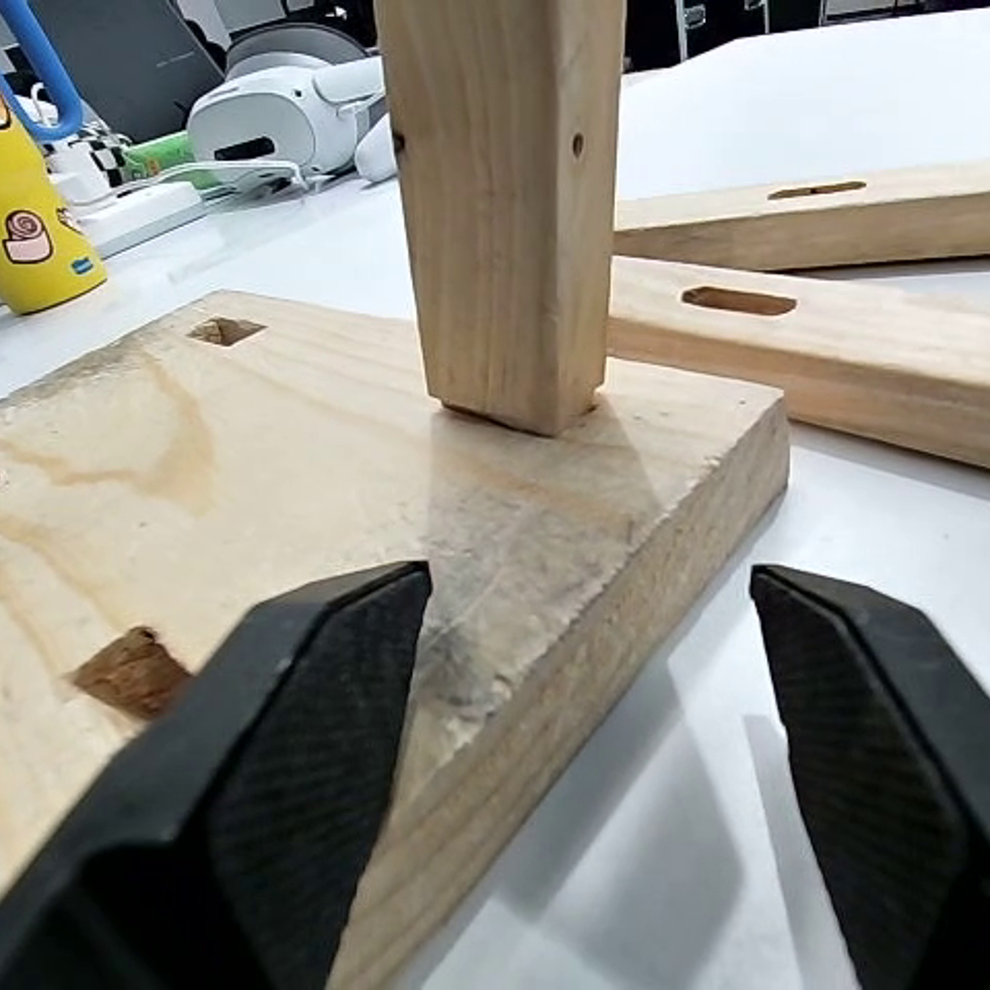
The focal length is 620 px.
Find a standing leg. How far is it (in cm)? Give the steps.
Location: (506, 207)
Edge pixels: (403, 217), (613, 217)
Apparent size = 613 - 403 = 210 px
True size ≈ 4.3 cm
Depth = focal length × true size / apparent size = 620 × 4.3 / 210 = 12.7 cm
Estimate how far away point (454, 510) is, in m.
0.116
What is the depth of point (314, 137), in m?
0.519
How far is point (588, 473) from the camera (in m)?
0.117
